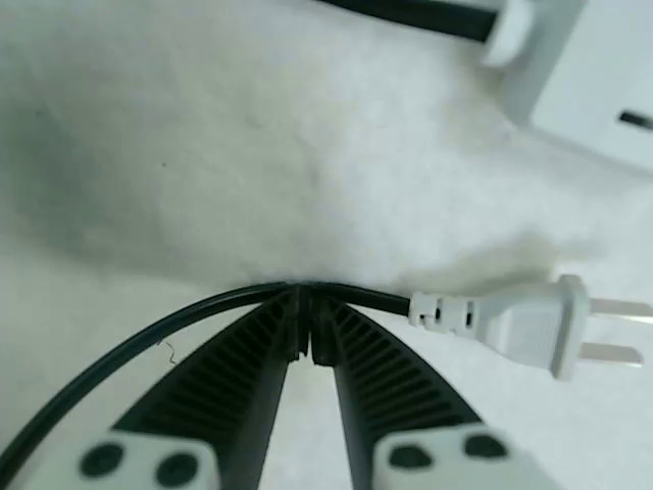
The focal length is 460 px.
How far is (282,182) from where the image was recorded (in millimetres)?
130

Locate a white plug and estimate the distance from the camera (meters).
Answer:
(541,327), 0.130 meters

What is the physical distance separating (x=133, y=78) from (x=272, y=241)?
57mm

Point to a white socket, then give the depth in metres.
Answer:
(592, 71), 0.097 metres

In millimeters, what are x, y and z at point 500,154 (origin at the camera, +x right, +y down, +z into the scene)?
(45, -25, 126)

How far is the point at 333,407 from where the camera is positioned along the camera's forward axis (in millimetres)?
170

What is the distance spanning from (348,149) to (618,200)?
7.9 cm

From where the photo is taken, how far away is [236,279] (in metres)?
0.148

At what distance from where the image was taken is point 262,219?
0.448 ft

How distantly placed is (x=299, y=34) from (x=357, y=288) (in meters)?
0.075

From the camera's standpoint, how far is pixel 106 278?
0.480ft

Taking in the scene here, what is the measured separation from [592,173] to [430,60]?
0.056 metres

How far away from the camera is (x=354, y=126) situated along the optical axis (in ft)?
0.399

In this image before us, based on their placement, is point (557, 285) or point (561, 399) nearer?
point (557, 285)

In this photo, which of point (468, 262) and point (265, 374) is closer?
point (265, 374)

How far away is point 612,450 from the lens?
0.595 ft

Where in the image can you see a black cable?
(185, 322)

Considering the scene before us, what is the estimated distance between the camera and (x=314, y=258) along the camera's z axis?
143 mm

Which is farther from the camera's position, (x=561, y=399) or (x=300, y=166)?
(x=561, y=399)

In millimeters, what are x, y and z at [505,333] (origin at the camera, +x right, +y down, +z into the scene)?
(49, 25, 133)
